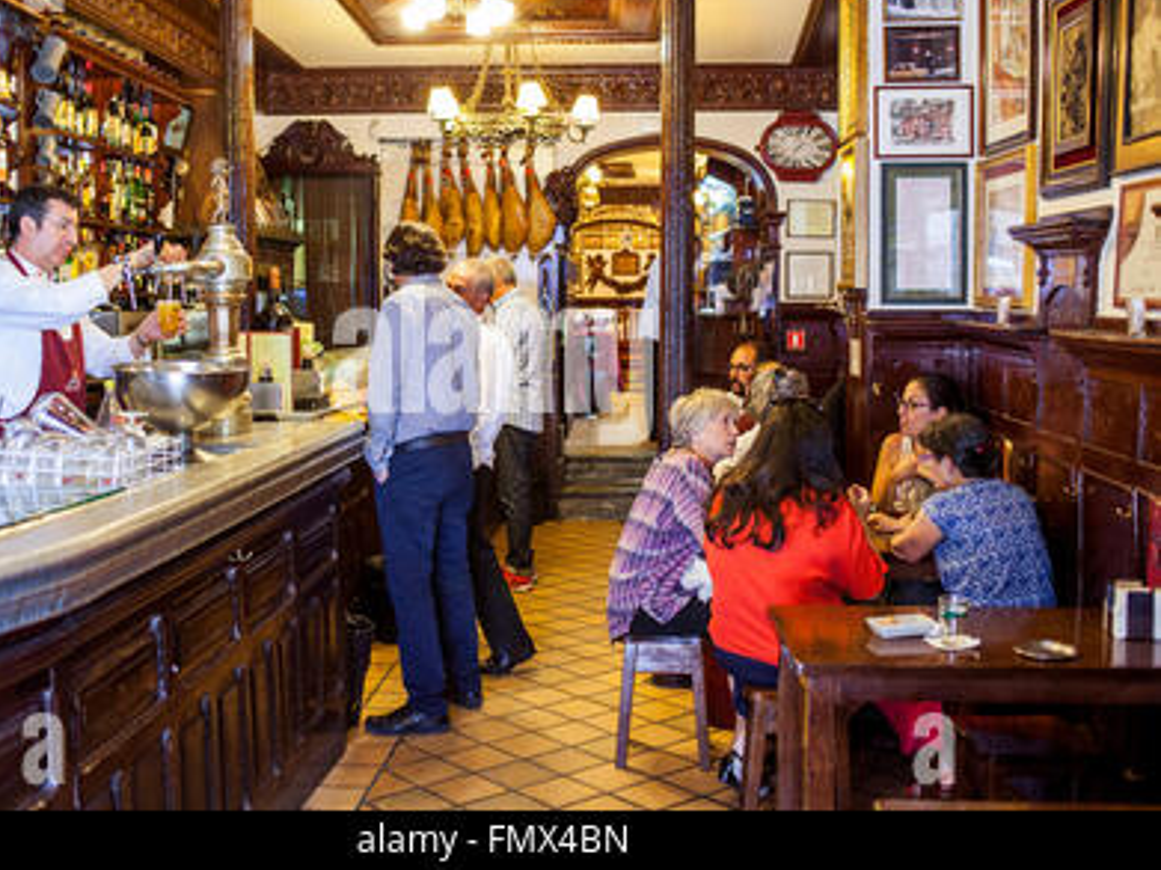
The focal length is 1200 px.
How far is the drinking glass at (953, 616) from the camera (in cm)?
281.2
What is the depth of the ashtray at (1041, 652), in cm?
262.5
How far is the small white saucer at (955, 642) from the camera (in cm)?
269.9
